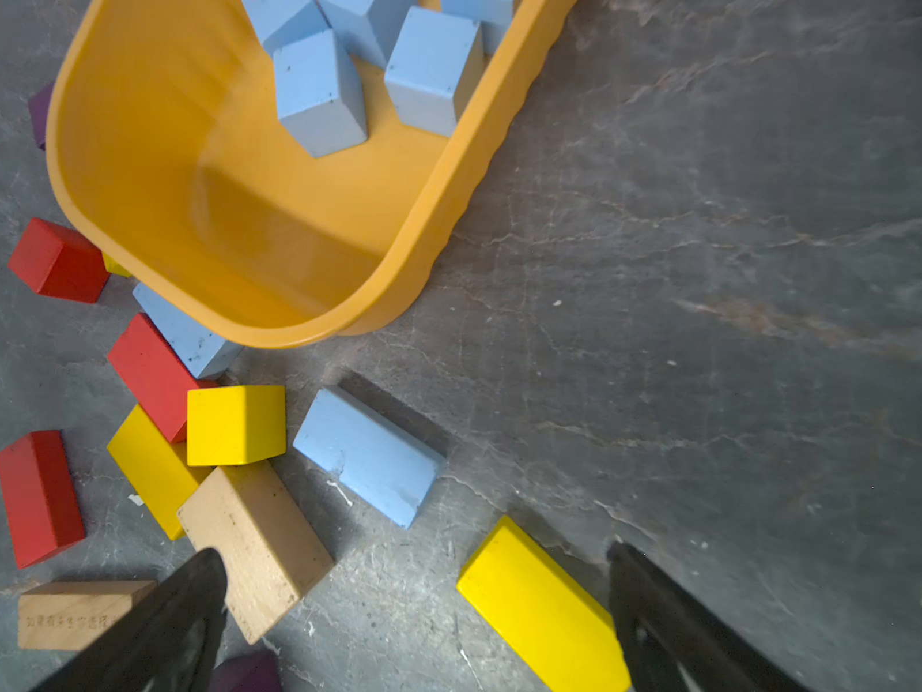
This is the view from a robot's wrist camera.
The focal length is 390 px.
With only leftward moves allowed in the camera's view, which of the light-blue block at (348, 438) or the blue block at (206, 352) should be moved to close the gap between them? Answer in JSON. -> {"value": "the light-blue block"}
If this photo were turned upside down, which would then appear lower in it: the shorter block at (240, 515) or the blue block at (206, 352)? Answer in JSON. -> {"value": "the blue block"}
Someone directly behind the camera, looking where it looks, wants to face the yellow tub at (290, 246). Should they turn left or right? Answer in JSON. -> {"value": "left"}
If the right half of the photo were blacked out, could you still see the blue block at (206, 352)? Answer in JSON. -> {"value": "yes"}
